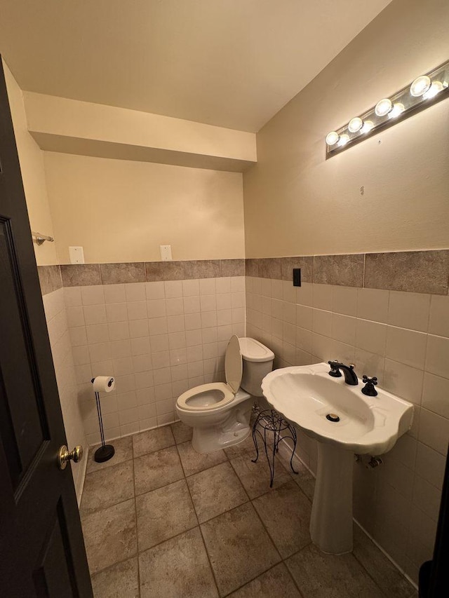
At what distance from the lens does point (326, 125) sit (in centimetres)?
123

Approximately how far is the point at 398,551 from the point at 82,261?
239cm

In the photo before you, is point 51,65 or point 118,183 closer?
point 51,65

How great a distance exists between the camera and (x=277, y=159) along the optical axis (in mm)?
1623

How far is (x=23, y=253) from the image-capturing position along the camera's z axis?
601mm

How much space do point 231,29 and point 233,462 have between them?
7.90 feet

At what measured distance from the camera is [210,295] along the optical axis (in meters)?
2.10

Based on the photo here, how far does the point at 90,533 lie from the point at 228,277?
1.87 meters

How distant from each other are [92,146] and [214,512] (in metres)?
2.35

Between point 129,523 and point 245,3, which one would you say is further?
point 129,523

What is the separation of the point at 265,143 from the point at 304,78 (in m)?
0.47

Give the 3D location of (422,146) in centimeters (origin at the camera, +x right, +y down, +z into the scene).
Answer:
(73, -56, 86)

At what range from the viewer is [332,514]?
111 cm

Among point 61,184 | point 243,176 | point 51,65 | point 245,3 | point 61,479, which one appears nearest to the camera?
point 61,479

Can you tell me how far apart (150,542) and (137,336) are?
48.1 inches

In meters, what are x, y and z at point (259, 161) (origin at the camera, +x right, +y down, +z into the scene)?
(0.27, -1.07, 1.83)

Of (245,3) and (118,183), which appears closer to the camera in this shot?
(245,3)

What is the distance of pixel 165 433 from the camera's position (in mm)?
1982

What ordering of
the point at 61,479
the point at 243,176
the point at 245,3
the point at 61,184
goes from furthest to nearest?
the point at 243,176, the point at 61,184, the point at 245,3, the point at 61,479

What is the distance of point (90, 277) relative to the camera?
1726mm

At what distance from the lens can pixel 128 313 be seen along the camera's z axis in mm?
1857

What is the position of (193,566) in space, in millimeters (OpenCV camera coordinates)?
(-143, 1254, 1101)

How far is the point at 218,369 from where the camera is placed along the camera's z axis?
7.28 ft
